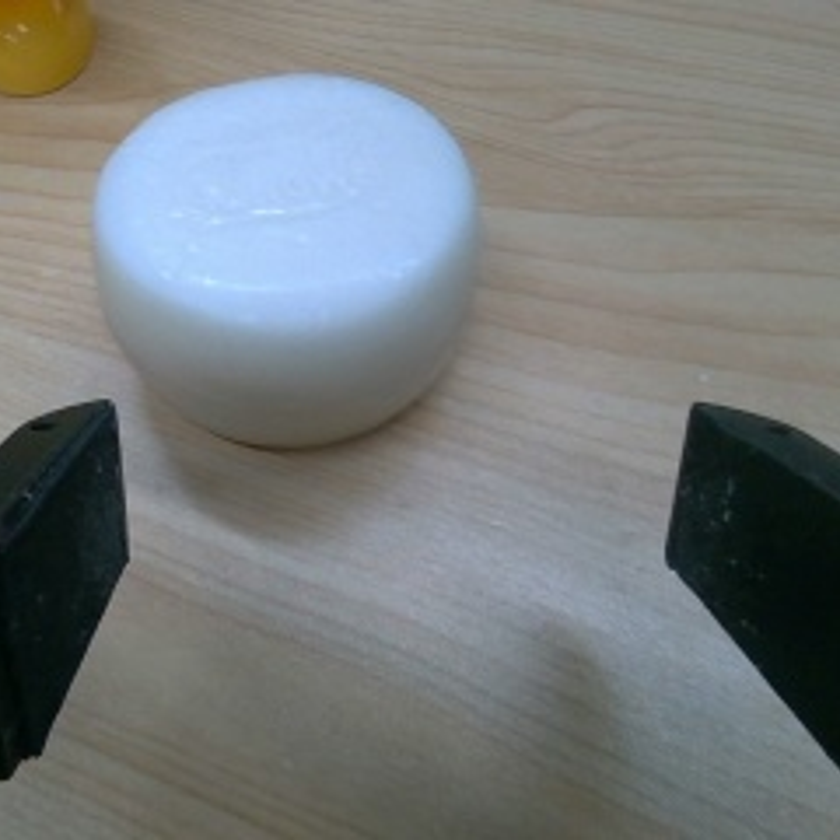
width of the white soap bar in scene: 0.060 metres
